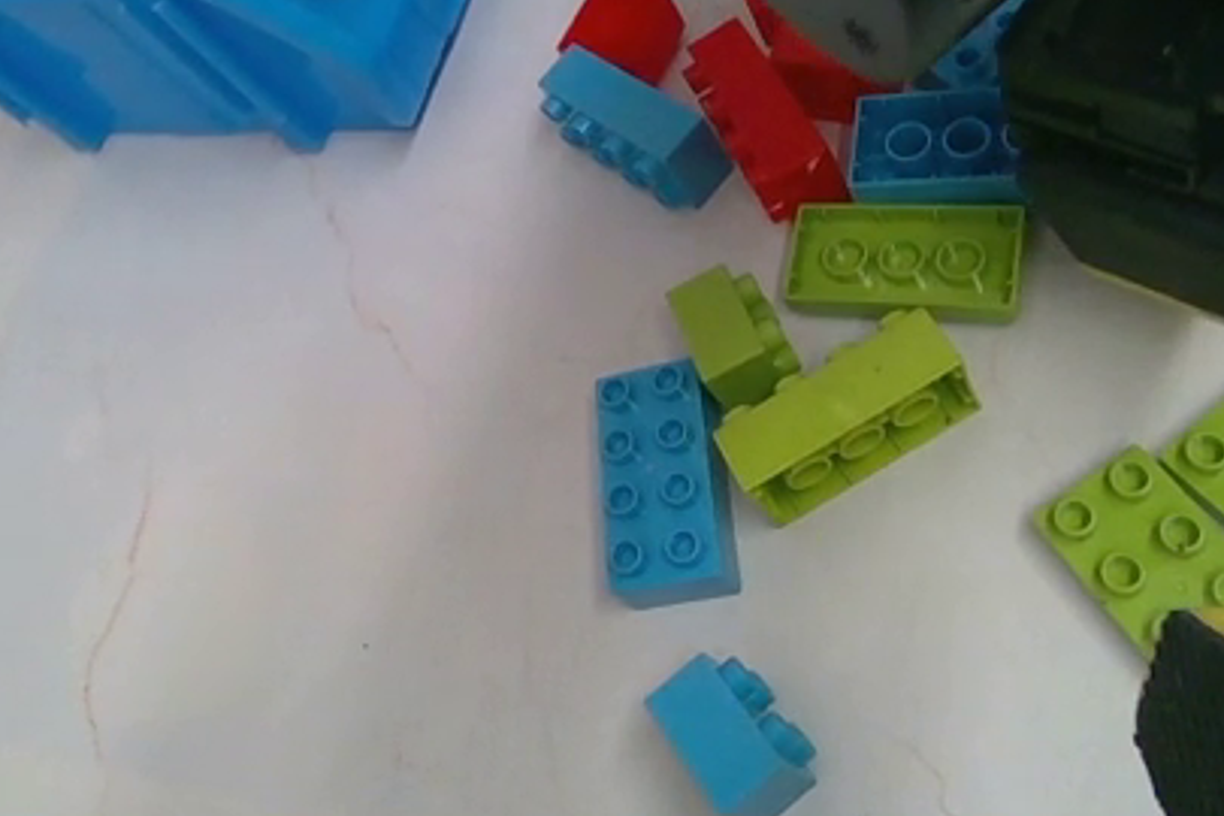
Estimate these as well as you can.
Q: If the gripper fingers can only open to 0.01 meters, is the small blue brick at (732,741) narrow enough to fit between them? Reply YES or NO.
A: NO
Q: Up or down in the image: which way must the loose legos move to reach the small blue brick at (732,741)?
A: down
